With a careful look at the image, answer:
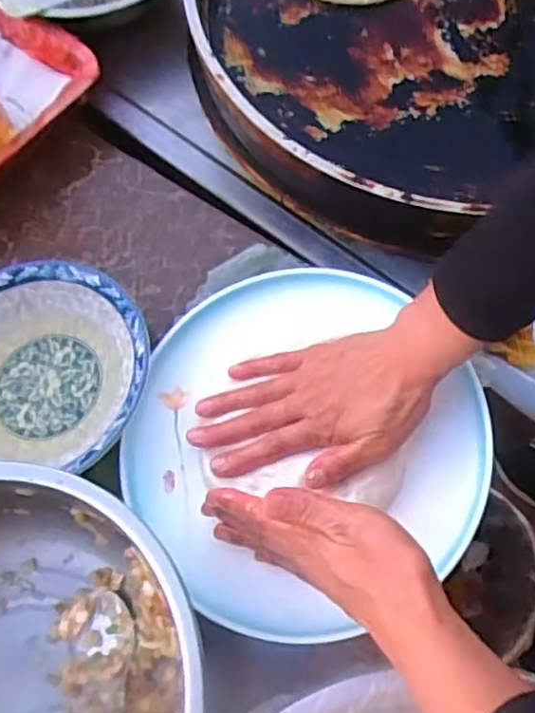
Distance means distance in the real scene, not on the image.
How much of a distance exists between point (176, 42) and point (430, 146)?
326 millimetres

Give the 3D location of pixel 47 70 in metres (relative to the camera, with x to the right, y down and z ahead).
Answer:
(-0.222, -0.290, 0.683)

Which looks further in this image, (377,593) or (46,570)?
(46,570)

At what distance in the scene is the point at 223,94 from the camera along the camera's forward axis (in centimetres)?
58.4

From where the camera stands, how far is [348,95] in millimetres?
626

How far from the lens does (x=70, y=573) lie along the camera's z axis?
511 mm

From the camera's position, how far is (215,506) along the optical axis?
46.6cm

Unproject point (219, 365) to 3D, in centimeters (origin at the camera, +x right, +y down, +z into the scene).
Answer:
(-3.6, 0.6, 53.0)

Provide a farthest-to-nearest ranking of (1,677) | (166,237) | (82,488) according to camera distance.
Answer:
(166,237)
(1,677)
(82,488)

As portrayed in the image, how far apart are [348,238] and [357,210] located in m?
0.057

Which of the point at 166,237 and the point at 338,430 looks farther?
the point at 166,237

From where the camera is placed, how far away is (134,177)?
2.054ft

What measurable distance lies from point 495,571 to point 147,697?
608 mm

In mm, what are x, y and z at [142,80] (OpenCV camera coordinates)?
(-131, -290, 698)

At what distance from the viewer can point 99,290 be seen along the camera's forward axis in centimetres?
53.5

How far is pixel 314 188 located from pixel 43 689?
41.2 cm

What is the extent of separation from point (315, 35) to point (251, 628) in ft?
1.752

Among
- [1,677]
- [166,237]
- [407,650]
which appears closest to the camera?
[407,650]

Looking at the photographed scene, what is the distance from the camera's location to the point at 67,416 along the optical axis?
0.539 m

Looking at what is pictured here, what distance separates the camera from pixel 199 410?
51.4cm

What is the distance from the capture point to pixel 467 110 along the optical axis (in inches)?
24.31

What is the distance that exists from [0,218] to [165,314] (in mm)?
188
